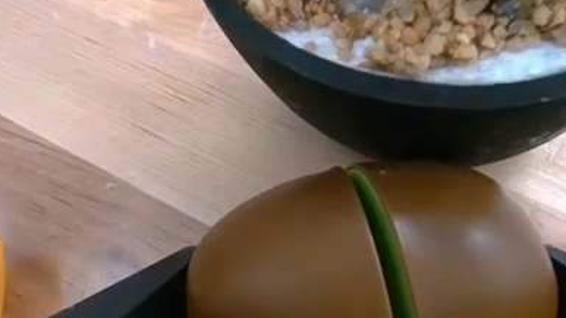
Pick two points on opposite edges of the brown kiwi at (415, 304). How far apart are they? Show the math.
Real size ~ 6.3 cm
Edge pixels: (188, 304), (556, 304)
Apparent size = 556 - 188 = 368 px
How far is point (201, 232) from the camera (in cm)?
12.6
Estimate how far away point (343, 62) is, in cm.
7.4
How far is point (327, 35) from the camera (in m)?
0.076
